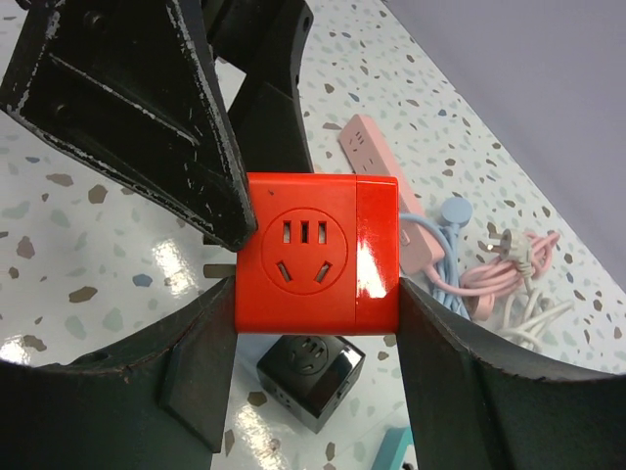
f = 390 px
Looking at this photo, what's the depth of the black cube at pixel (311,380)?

I'd say 27.1 centimeters.

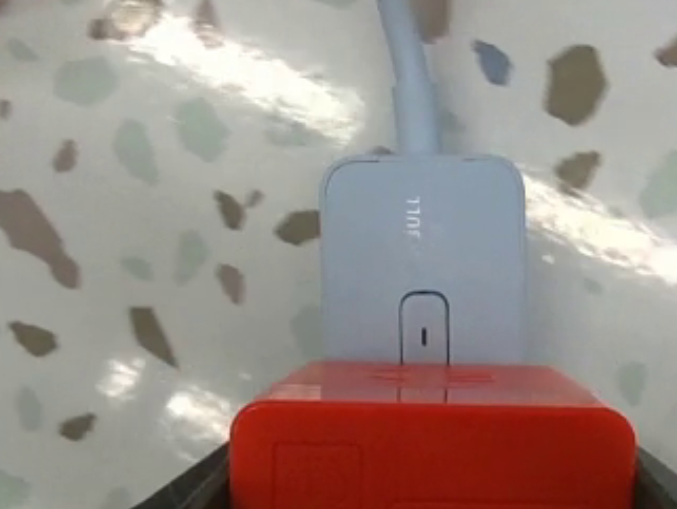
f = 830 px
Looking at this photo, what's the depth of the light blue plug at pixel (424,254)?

I'd say 17.2 centimeters.

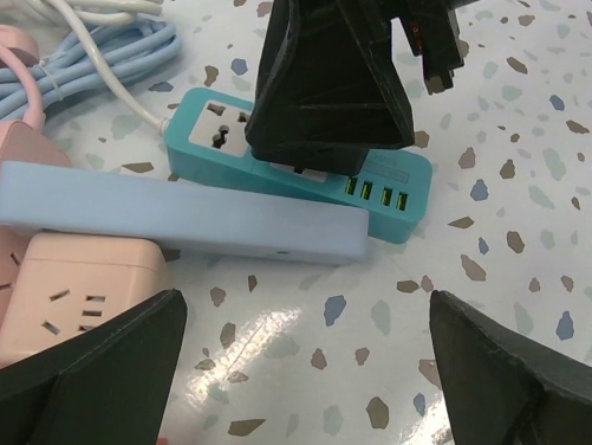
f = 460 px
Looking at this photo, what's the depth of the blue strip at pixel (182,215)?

I'd say 21.6 centimeters.

